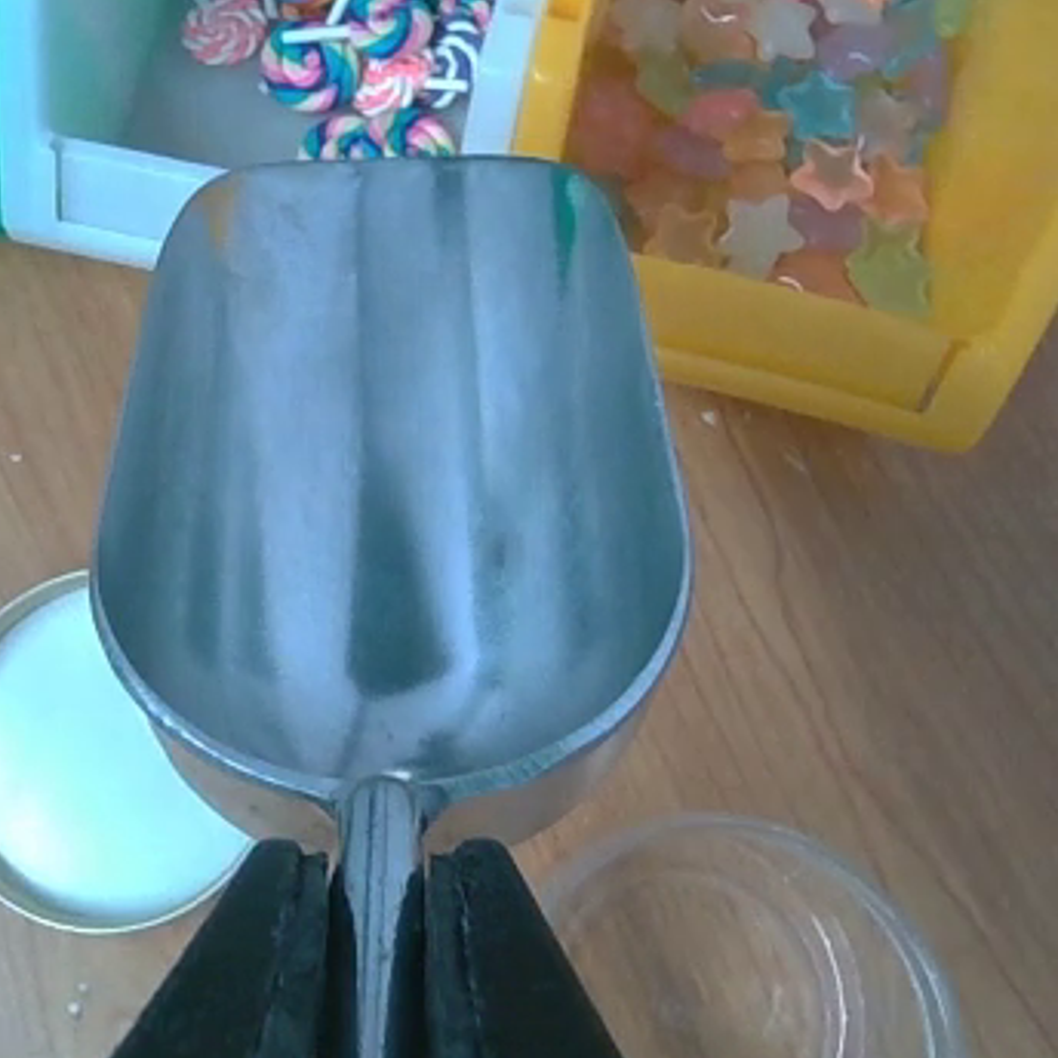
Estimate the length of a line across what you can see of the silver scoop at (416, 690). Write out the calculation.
Physical size ≈ 4.5 cm
Edge pixels: (130, 690), (647, 690)
Size in pixels = 647 - 130 = 517 px
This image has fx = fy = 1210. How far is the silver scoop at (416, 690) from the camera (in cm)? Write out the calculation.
Distance from the camera = focal length · physical size / size in pixels = 1210 · 4.5 / 517 = 10.5 cm
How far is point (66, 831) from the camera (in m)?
0.289
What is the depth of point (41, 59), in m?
0.277
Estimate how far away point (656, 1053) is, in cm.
27.3
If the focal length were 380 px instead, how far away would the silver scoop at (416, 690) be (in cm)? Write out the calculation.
Distance from the camera = focal length · physical size / size in pixels = 380 · 4.5 / 517 = 3.3 cm
